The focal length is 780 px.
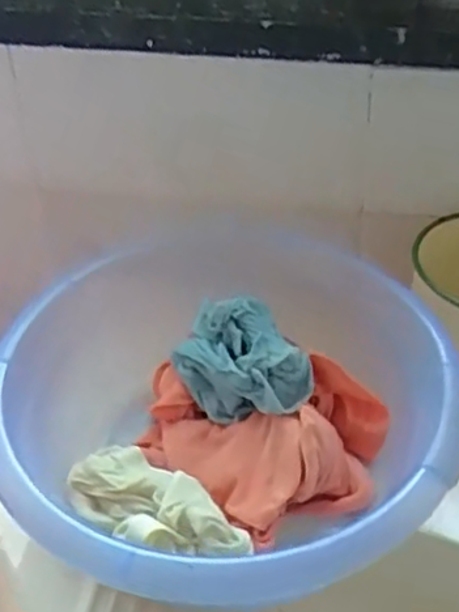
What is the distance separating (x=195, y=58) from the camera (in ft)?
2.028

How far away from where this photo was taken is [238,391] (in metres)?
0.568

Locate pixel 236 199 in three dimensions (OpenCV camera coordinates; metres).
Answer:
(0.006, -0.096, 0.705)

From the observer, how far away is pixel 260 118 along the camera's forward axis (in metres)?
0.655

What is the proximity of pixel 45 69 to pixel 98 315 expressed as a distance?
21.4cm

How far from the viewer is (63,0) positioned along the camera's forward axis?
0.617 m

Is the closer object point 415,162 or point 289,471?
point 289,471

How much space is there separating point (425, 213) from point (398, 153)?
0.062 m

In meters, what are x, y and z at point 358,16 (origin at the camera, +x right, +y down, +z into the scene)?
(0.099, -0.222, 0.592)

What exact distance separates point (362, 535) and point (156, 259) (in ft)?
1.184

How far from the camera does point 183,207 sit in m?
0.701

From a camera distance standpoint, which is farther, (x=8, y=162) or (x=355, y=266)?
(x=8, y=162)

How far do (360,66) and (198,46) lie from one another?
128 mm

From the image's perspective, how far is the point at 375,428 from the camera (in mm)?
579

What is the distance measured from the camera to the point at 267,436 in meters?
0.557

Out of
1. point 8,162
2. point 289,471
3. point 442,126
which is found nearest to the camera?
point 289,471

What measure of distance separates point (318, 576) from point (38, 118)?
46.1 cm

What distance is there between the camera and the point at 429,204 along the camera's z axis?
68.9cm

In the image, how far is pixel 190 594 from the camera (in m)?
0.409

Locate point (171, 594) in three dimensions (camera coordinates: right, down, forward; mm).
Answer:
(-30, 150, 411)

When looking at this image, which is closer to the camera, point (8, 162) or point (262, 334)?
point (262, 334)

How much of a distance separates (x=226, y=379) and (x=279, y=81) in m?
0.246

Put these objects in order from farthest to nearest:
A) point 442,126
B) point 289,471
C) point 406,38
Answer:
point 442,126 > point 406,38 > point 289,471
